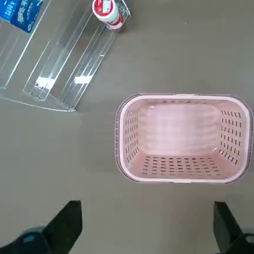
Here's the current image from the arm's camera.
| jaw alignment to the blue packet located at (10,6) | 25 cm left, 23 cm up. |
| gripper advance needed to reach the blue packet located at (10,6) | 25 cm. |
